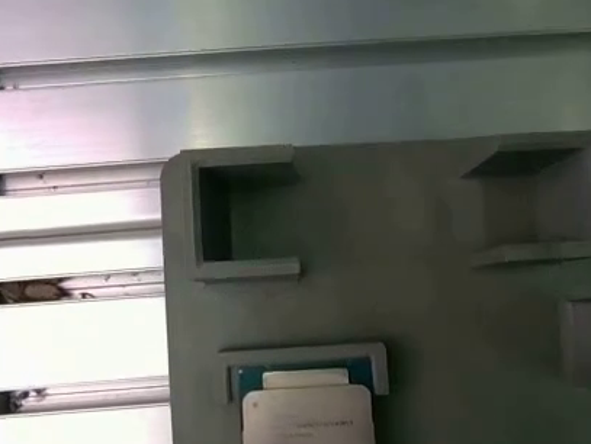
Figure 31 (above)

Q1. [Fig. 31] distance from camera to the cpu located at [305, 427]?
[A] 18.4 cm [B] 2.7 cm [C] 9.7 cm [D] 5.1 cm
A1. [A]

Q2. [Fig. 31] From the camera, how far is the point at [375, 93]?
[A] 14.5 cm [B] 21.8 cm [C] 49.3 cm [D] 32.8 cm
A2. [B]

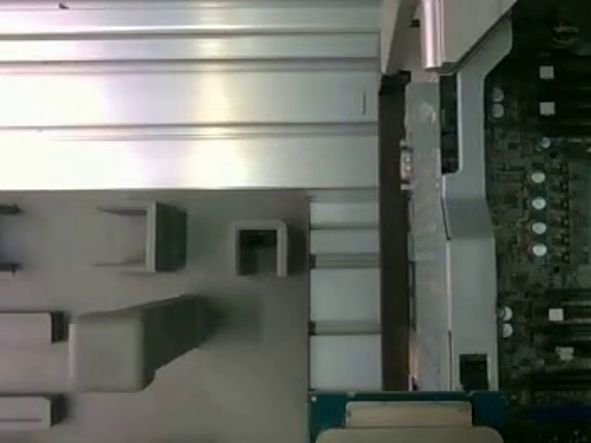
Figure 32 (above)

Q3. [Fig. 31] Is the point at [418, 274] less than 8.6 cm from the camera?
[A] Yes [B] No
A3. [B]

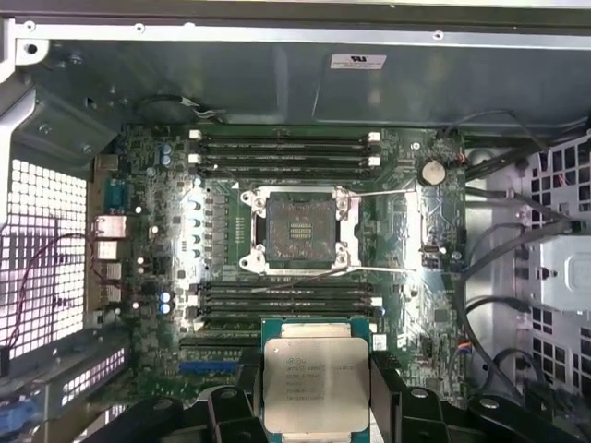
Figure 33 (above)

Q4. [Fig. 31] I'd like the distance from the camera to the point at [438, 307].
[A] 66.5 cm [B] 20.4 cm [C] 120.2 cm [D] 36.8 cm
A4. [B]

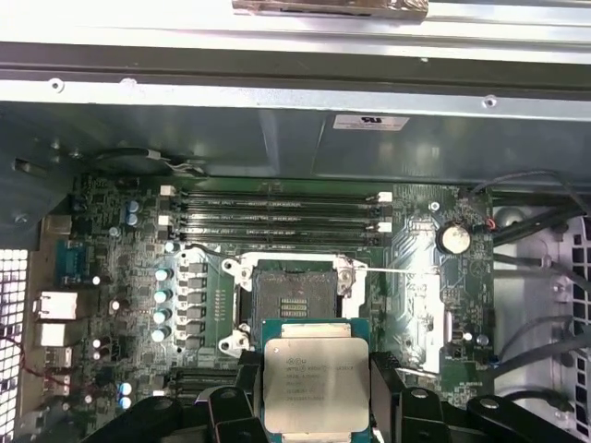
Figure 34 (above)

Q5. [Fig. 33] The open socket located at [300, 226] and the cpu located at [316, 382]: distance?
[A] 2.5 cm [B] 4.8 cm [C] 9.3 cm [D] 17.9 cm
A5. [D]

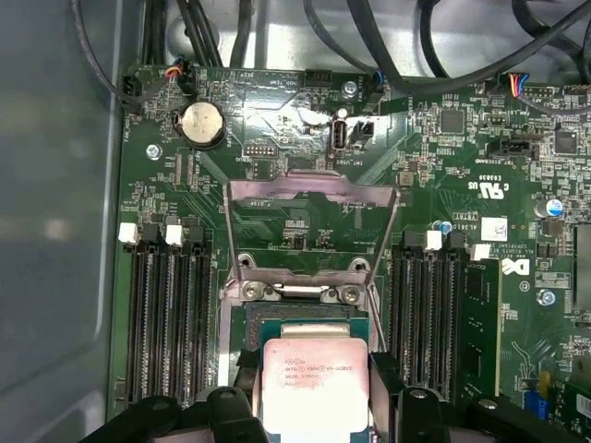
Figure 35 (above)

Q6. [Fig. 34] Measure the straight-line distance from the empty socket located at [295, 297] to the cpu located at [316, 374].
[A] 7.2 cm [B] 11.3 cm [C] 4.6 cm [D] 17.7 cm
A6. [B]

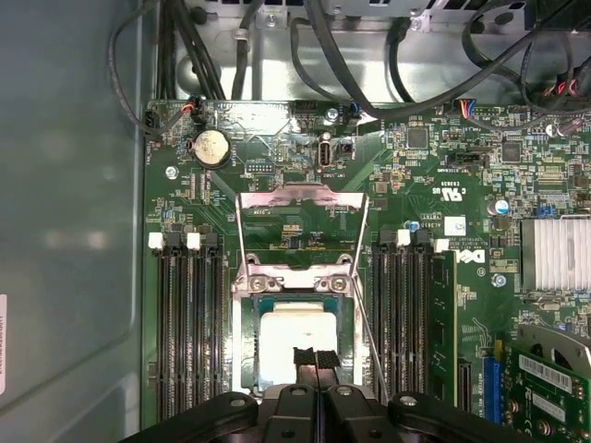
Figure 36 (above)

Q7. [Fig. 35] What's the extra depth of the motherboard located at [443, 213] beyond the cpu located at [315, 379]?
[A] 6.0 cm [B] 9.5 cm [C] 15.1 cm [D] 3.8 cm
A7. [D]

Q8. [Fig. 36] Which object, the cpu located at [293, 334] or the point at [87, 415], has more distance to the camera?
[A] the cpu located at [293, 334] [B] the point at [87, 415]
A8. [A]

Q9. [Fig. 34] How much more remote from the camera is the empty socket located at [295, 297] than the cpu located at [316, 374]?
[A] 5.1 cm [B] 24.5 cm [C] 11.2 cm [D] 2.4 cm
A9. [C]

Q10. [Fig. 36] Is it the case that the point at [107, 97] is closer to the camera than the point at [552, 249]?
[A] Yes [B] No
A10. [A]

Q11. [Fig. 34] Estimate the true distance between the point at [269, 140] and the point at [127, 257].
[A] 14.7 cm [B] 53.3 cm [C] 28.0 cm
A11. [A]

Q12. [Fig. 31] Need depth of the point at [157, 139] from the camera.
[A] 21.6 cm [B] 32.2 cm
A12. [A]

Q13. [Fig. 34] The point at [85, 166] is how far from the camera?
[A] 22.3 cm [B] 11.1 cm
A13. [A]

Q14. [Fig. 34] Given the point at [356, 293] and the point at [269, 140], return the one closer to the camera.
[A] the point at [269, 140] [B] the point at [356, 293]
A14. [A]

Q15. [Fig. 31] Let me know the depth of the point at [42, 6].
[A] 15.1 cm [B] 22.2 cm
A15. [B]

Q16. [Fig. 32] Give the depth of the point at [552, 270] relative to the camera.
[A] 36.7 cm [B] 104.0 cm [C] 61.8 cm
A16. [A]

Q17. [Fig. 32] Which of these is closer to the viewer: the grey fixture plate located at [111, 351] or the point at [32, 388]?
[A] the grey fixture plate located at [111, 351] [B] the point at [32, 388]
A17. [A]

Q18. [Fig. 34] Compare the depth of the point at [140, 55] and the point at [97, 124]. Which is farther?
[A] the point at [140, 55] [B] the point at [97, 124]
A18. [B]

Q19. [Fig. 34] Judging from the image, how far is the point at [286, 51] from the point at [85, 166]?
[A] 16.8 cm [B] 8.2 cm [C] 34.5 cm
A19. [A]

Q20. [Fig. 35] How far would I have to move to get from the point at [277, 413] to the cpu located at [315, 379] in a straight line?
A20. 2.0 cm

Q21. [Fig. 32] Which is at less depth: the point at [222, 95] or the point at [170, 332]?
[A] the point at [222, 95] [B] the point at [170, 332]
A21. [B]

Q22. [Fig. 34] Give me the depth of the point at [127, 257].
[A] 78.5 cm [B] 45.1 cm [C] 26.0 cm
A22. [C]

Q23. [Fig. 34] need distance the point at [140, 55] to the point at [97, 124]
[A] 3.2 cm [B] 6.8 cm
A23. [B]

